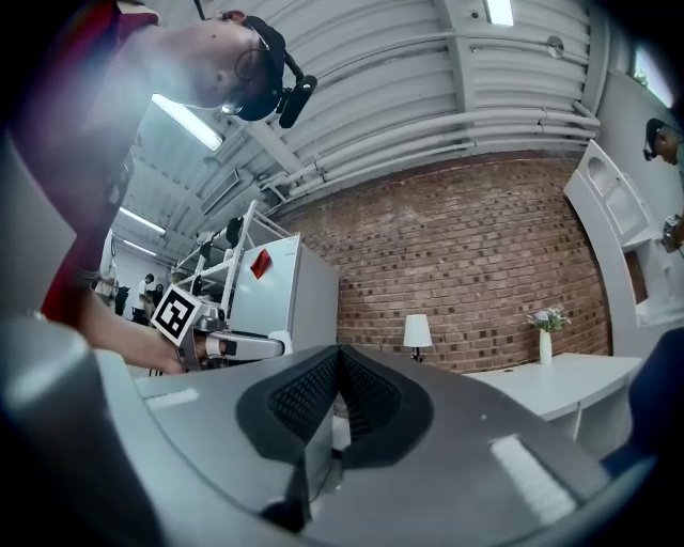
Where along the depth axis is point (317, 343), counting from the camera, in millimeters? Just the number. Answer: 925
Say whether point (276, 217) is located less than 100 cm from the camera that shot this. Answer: no
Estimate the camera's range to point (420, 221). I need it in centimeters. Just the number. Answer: 122.5
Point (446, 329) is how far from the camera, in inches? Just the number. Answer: 35.7
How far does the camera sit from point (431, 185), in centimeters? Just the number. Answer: 127.8
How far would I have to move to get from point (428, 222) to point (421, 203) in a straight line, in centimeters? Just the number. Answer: 20.9
